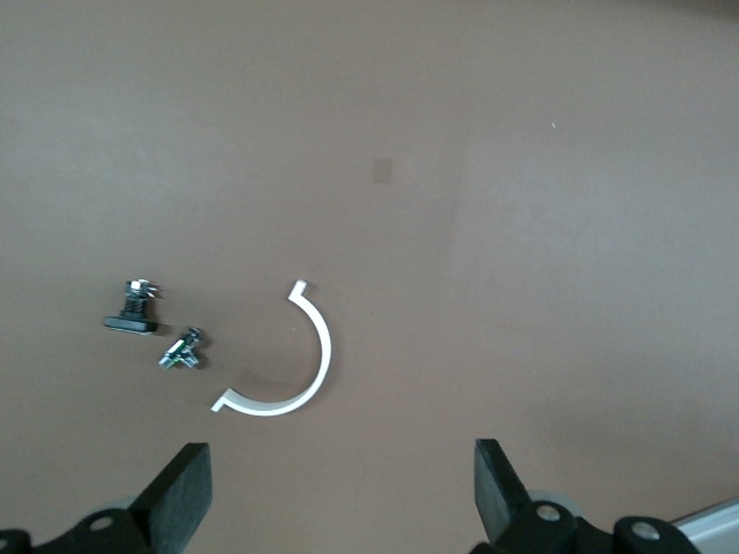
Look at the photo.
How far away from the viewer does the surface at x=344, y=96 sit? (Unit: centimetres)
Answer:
53.5
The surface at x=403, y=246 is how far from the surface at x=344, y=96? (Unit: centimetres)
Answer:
19.4
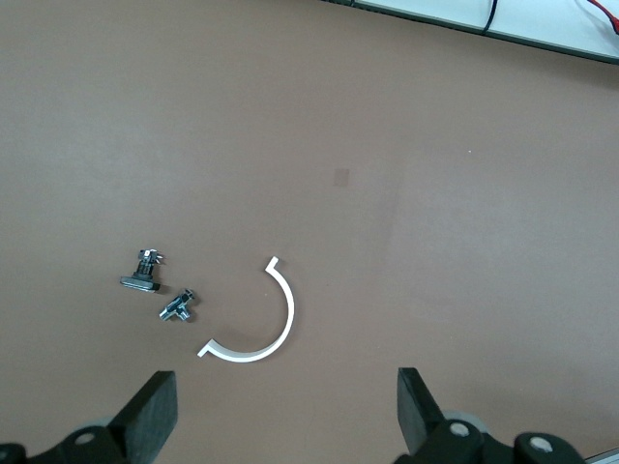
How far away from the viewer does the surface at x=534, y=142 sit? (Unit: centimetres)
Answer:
60.7
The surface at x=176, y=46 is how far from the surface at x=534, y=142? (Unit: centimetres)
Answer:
60.5
